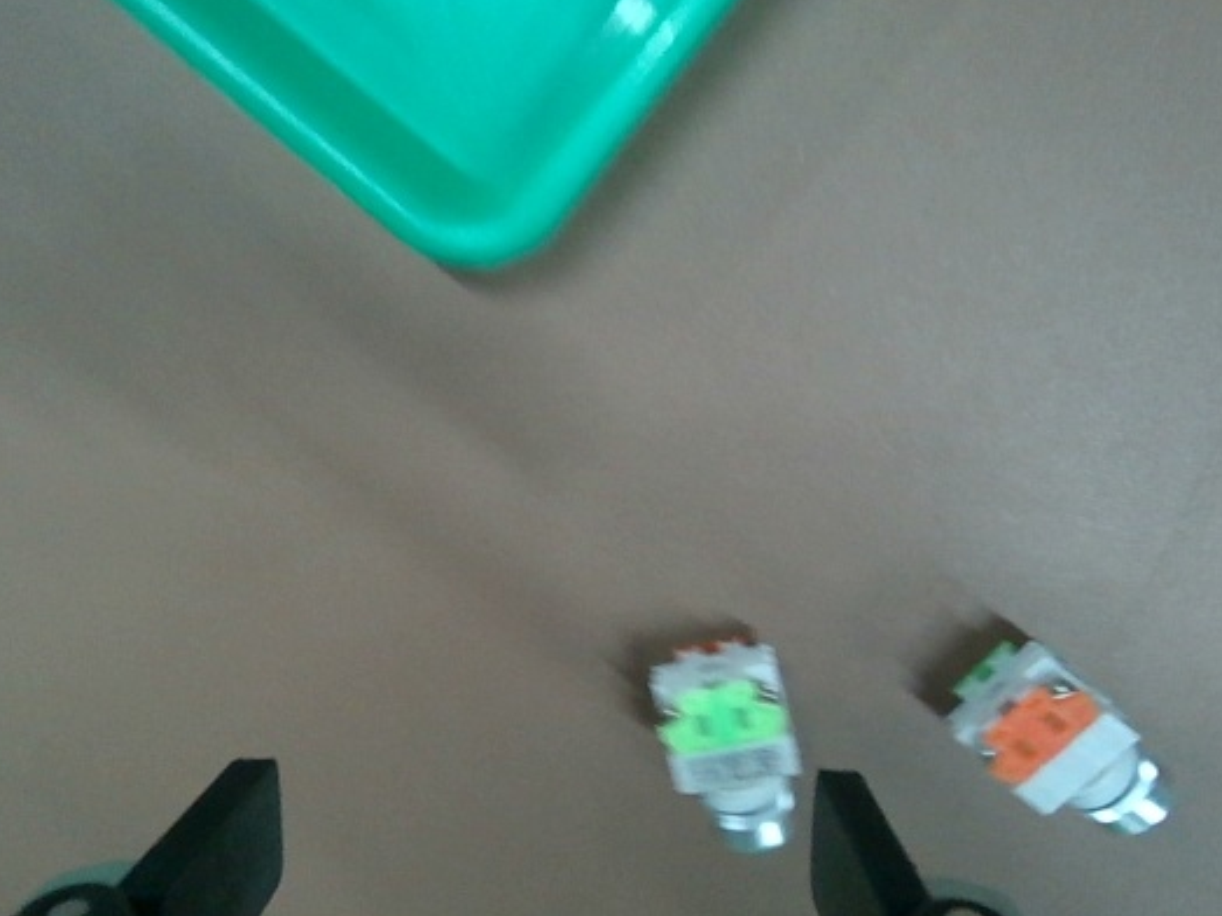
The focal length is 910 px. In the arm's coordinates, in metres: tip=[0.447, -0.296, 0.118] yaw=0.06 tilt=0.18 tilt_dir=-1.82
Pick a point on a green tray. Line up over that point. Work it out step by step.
Green tray: pixel (461, 61)
Spot straight below the gripper: (594, 574)
Gap right in the picture ≈ -0.032 m
Gap up in the picture ≈ 0.148 m
Picture right, in the arm's axes = (cos(yaw), sin(yaw)) = (cos(0.06), sin(0.06)) = (0.998, 0.060)
Picture up, in the arm's axes = (-sin(yaw), cos(yaw)) = (-0.060, 0.998)
Move = gap right · picture right + gap up · picture up = -0.032 · (0.998, 0.060) + 0.148 · (-0.060, 0.998) = (-0.041, 0.146) m
New position = tip + move = (0.447, -0.296) + (-0.041, 0.146) = (0.406, -0.150) m
Distance to move = √((-0.041)² + 0.146²) = 0.152 m
Already lined up (within 0.02 m)? 0.152 ≥ 0.02, so no
